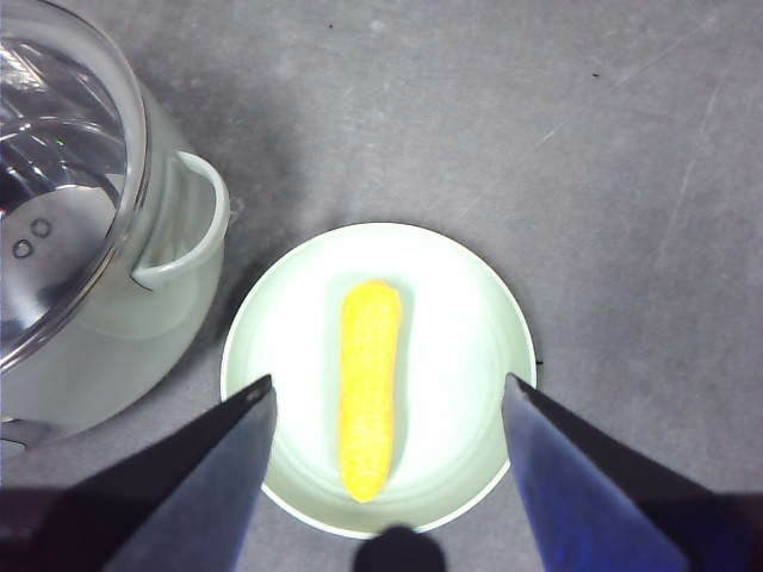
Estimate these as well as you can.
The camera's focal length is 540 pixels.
Estimate the corn at pixel (371, 386)'s real width, not how big it looks in the image. Give it in centimeters. Round it.
Answer: 3 cm
What distance separates the corn at pixel (371, 386) from the plate at pixel (477, 310), in centimeters? Round it.
Answer: 9 cm
Whats the length of the corn at pixel (371, 386)
Give it in centimeters. Round it.
Answer: 13 cm
